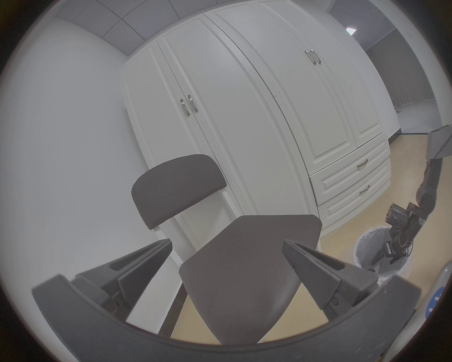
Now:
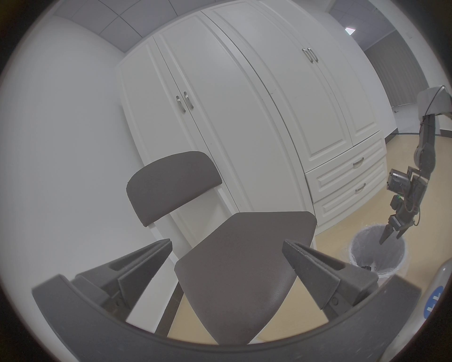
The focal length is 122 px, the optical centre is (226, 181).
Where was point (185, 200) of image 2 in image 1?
[190, 203]
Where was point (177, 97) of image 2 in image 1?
[181, 100]
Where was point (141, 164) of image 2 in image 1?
[145, 167]
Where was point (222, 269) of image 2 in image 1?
[227, 273]
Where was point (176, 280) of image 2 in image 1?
[180, 282]
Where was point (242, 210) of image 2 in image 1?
[246, 213]
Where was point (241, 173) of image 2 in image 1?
[245, 176]
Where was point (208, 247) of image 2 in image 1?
[212, 250]
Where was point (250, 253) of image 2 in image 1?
[255, 257]
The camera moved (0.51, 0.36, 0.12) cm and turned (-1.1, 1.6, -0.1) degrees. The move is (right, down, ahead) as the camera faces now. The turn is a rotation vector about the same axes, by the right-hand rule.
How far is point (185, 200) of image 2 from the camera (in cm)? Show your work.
In image 1: (190, 203)
Lens distortion: small
Without the rotation = (190, 203) rotated by (1.1, -1.6, 0.1) degrees = (186, 201)
Parallax in x = 186 - 185 = 1 px, too small to triangulate
Depth: about 46.9 cm
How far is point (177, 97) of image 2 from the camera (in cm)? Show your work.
In image 1: (181, 100)
Lens distortion: too large to triangulate
Depth: about 54.5 cm
